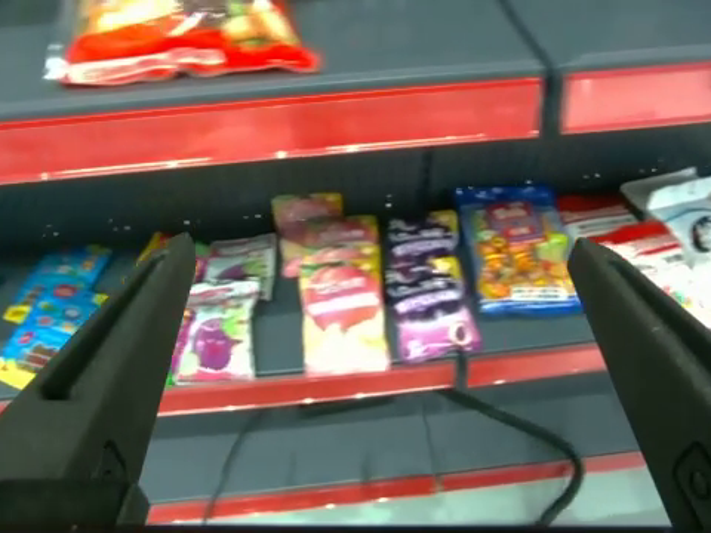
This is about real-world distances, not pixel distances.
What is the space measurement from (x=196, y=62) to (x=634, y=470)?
1.163 metres

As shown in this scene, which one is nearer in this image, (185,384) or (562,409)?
(185,384)

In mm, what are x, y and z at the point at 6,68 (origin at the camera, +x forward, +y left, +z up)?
(366, 263, 149)

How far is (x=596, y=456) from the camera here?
96.4 cm

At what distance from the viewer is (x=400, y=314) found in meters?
0.685

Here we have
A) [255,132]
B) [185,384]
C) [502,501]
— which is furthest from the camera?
[502,501]

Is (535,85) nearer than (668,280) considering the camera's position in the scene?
Yes

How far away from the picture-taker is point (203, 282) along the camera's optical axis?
72.5 cm

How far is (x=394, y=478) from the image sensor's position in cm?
93.7

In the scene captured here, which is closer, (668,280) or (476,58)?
(476,58)

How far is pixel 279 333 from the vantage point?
0.686 m

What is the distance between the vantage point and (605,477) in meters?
1.046

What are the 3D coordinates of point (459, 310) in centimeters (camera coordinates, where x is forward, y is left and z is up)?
(68.3, -14.5, -6.2)

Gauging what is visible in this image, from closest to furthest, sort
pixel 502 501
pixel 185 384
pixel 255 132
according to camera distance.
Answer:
1. pixel 255 132
2. pixel 185 384
3. pixel 502 501

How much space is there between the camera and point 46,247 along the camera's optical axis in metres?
0.791

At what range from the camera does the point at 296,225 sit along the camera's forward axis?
79.5cm

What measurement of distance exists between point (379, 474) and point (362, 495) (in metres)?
0.057

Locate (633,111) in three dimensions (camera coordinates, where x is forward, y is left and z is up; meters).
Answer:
(0.343, -0.193, 0.107)

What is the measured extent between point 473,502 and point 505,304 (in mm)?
539

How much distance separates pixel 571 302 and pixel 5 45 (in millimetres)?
685

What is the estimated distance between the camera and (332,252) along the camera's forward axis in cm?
73.5

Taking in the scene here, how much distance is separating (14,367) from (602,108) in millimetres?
733

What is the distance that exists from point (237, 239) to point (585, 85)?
587 millimetres
